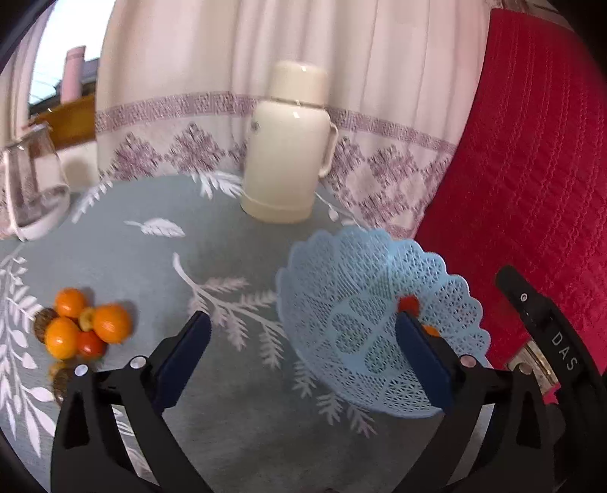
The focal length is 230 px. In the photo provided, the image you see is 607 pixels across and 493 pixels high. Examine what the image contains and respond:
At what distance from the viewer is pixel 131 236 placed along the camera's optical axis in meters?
0.27

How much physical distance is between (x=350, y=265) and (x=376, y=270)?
0.04m

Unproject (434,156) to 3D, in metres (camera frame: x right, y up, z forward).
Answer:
(0.520, 0.360, 0.755)

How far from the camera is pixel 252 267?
27.1 centimetres

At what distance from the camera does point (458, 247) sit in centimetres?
85.2

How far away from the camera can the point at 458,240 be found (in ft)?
2.80

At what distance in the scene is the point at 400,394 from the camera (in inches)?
6.08

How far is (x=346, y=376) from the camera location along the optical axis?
0.564 feet

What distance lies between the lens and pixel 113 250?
23.7cm

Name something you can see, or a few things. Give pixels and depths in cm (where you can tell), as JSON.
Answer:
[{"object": "glass jar", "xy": [34, 189]}, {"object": "small red fruit", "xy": [409, 303], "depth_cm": 23.1}, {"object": "light blue lattice basket", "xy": [341, 280], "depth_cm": 26.3}, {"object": "cream thermos jug", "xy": [288, 151], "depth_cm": 30.8}, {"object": "grey leaf-patterned tablecloth", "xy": [151, 273], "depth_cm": 22.7}]

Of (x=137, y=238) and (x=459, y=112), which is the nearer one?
(x=137, y=238)

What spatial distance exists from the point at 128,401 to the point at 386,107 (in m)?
0.80

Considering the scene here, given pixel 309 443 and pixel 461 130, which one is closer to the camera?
pixel 309 443

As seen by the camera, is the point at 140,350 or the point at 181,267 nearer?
the point at 140,350

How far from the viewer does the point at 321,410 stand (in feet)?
0.49

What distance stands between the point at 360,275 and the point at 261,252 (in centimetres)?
12.6

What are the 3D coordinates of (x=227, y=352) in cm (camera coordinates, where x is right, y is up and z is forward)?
(-6.4, -8.9, 17.9)

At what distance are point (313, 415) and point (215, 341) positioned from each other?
4.10 inches
